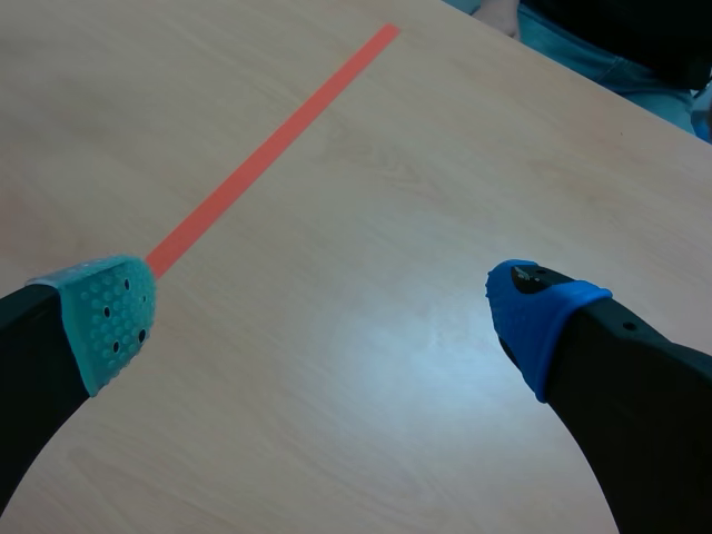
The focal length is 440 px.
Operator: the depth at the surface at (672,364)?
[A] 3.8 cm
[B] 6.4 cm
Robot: B
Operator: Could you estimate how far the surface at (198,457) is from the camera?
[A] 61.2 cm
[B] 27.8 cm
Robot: B
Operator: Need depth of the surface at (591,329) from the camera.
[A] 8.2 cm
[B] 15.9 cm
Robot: A
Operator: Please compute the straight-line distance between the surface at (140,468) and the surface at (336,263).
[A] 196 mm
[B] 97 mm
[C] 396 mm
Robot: A
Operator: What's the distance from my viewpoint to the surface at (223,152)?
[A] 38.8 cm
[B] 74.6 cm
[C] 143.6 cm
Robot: A
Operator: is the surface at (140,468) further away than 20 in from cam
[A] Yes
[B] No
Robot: B
